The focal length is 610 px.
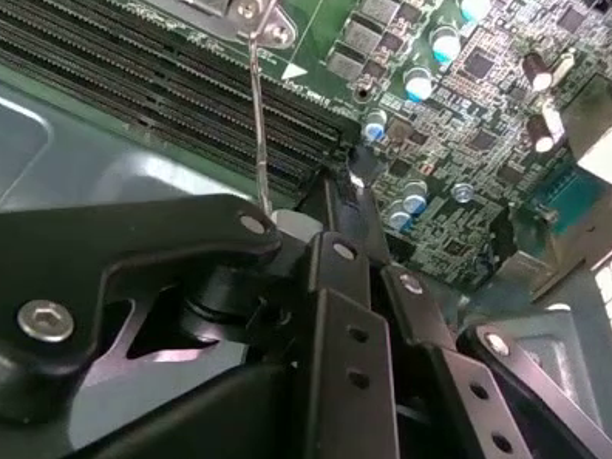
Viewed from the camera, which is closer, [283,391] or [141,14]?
[283,391]

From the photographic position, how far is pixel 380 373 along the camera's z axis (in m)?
0.088

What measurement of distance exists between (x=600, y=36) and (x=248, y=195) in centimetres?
13.0

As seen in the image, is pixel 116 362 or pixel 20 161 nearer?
pixel 116 362

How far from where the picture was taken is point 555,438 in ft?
0.342

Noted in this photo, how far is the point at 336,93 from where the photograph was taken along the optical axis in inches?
8.07

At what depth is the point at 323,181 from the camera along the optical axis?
6.19 inches

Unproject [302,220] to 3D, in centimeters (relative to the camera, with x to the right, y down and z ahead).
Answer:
(-0.1, -0.2, 13.8)

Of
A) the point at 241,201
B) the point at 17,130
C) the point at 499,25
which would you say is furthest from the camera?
the point at 17,130

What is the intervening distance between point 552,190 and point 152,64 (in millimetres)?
143

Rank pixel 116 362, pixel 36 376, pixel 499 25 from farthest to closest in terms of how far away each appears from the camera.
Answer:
pixel 499 25 → pixel 116 362 → pixel 36 376

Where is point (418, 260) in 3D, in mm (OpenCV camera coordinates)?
(45, 13, 247)

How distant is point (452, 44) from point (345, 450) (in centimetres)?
14.1

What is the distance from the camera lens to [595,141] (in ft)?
0.573

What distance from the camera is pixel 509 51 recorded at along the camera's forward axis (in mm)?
189

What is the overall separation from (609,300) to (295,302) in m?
0.118

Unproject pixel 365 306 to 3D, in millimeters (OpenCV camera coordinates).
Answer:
(10, 14, 108)

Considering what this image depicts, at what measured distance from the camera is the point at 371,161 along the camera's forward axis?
20.1 cm

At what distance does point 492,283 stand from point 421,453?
0.165 m

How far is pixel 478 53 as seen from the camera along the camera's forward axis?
19.0cm

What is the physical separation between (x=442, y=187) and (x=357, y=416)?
0.158 m

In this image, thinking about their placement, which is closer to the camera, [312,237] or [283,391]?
[283,391]

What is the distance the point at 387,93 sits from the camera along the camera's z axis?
0.203 m
